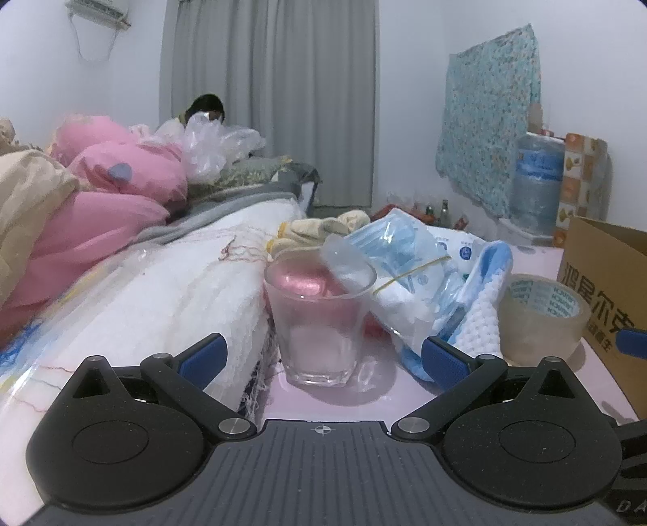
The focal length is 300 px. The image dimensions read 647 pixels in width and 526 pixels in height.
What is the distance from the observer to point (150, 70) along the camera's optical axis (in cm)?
206.1

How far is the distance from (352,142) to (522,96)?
170.9 centimetres

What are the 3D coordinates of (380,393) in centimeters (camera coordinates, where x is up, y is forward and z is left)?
(-10.1, 22.2, -4.5)

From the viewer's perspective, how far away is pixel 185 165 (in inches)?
23.01

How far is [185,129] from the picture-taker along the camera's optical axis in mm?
607

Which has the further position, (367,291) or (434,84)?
(434,84)

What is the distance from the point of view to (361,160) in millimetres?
2726

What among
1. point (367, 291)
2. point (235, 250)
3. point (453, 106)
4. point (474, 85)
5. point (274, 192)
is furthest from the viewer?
point (453, 106)

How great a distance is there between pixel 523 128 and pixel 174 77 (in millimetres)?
3092

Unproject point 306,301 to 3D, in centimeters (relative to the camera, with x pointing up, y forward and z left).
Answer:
(-2.3, 19.7, 1.1)

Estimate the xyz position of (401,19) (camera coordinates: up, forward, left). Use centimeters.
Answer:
(224.3, 199.9, -70.6)

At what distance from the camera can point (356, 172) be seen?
2780mm

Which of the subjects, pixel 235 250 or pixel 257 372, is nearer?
pixel 257 372

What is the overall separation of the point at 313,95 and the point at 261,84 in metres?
0.539

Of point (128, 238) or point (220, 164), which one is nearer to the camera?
point (128, 238)

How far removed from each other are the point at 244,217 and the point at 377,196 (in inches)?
99.09

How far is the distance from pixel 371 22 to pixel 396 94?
0.826 metres

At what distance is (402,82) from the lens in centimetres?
227.7

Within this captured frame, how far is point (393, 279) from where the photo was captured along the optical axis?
0.249 meters

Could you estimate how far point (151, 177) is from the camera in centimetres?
44.6

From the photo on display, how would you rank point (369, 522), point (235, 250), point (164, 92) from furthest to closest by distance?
point (164, 92)
point (235, 250)
point (369, 522)

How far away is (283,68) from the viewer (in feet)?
8.015

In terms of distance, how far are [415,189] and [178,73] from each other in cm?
267.4
